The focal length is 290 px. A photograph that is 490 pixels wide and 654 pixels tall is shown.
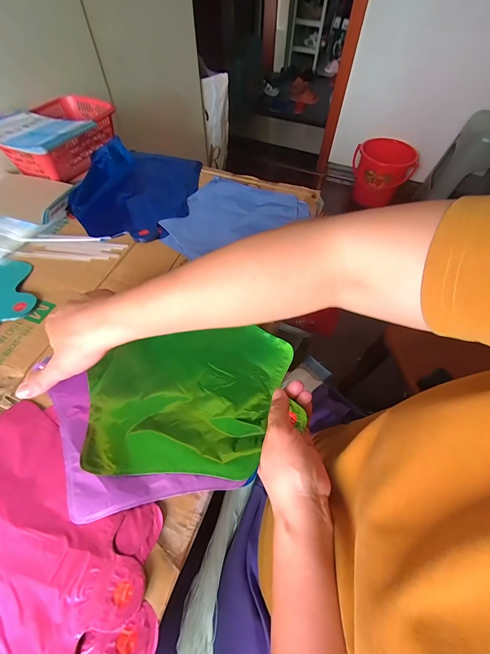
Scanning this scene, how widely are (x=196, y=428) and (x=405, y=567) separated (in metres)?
0.19

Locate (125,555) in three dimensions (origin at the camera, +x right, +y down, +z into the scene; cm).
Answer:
(-10.1, 19.3, 24.1)

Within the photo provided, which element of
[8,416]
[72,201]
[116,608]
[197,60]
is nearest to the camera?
[116,608]

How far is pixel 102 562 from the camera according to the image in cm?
23.7

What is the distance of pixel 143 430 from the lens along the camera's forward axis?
29.6 cm

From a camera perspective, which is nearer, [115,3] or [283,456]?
[283,456]

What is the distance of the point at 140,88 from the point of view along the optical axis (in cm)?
109.5

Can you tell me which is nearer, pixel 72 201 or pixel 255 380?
pixel 255 380

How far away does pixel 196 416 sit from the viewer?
0.30 m

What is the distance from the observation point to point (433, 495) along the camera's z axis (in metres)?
0.17

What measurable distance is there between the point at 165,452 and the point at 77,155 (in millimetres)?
568

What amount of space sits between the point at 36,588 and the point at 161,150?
149.1 cm

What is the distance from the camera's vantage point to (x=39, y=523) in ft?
0.82

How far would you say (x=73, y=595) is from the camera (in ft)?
0.74

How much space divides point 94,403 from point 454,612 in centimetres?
32.1

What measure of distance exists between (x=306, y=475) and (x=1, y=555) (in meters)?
0.27

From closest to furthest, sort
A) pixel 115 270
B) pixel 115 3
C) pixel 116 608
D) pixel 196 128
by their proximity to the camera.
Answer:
pixel 116 608 → pixel 115 270 → pixel 115 3 → pixel 196 128

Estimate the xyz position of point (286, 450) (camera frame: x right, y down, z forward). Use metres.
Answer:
(0.037, 0.110, 0.255)

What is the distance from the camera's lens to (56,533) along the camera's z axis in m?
0.25

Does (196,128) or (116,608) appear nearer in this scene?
(116,608)

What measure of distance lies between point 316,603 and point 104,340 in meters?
0.26

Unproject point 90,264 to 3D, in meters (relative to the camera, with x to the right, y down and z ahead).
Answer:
(-0.227, -0.092, 0.422)

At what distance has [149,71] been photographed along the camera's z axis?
1.05m
